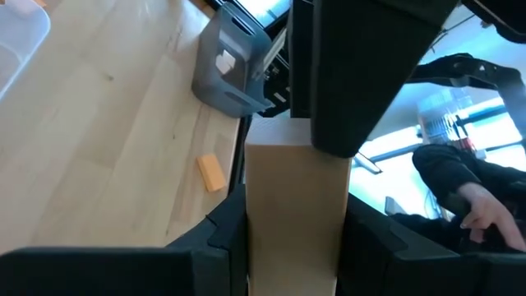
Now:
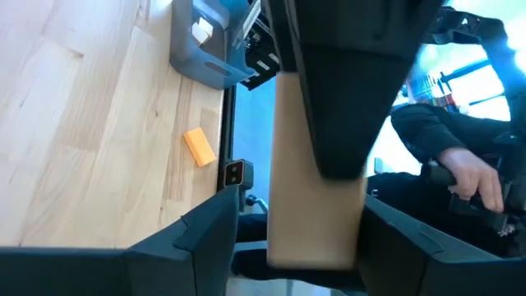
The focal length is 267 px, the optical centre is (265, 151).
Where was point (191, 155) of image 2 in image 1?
[202, 179]
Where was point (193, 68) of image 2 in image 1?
[213, 96]
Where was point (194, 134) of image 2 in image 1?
[207, 159]
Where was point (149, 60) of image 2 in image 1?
[172, 86]
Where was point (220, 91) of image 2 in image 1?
[236, 120]
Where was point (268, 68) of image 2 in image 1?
[284, 101]
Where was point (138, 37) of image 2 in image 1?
[165, 65]
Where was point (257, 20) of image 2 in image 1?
[278, 56]
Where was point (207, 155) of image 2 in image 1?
[218, 181]
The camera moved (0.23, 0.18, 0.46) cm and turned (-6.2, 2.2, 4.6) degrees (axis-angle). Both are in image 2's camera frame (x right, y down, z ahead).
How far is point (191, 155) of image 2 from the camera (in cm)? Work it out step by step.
Match in image 1: (202, 179)
Lens distortion: small
With the camera's turn undone = (202, 179) rotated by (6.2, -2.2, -4.6) degrees = (193, 156)
Parallax in x = 193 - 191 = 2 px, too small to triangulate
Estimated depth: about 45.0 cm
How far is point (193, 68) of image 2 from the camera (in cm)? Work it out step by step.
Match in image 1: (213, 96)
Lens distortion: small
With the camera's turn undone = (213, 96) rotated by (6.2, -2.2, -4.6) degrees = (195, 69)
Parallax in x = 195 - 193 = 2 px, too small to triangulate
Estimated depth: about 46.6 cm
